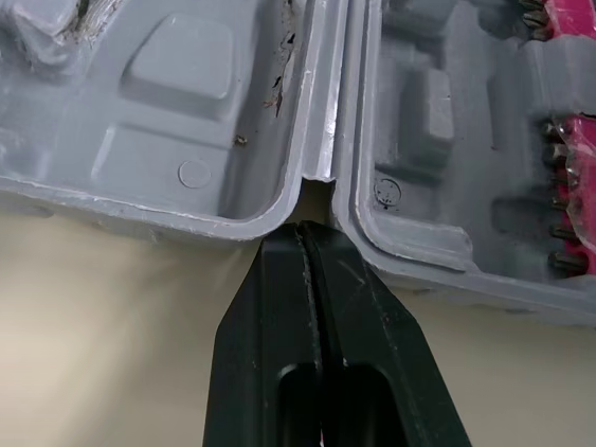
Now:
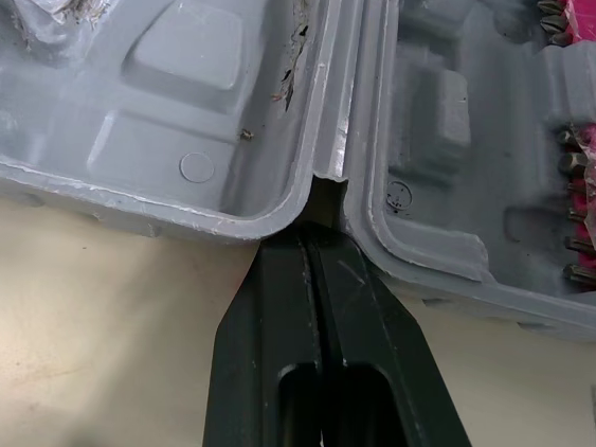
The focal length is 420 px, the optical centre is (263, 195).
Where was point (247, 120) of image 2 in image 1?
moved
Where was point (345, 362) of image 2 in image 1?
on the gripper
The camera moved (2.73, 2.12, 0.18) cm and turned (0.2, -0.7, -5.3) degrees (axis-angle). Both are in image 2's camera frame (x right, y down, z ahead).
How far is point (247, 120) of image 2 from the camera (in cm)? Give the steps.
Match in image 1: it moved, so can't triangulate
Depth ≈ 10.9 cm
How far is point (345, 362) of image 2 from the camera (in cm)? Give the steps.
Match in image 1: it moves with the camera, so can't triangulate
Depth ≈ 5.6 cm
